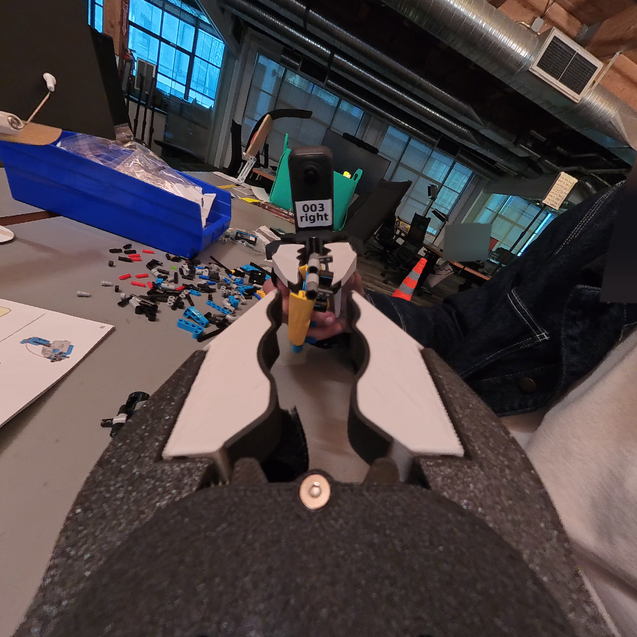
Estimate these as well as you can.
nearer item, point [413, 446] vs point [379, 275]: Point [413, 446]
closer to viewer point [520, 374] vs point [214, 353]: Point [214, 353]
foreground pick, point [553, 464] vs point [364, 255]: Point [553, 464]
